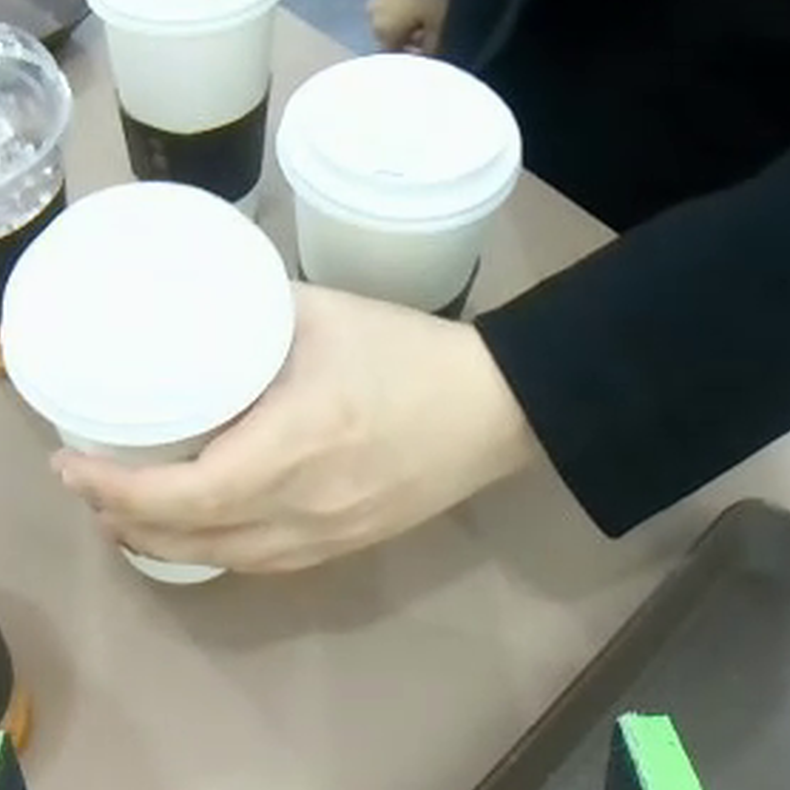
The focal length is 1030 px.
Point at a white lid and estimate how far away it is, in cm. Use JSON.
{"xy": [152, 305], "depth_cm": 30.3}
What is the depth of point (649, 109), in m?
0.540
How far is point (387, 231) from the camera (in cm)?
35.4
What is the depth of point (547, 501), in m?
0.477
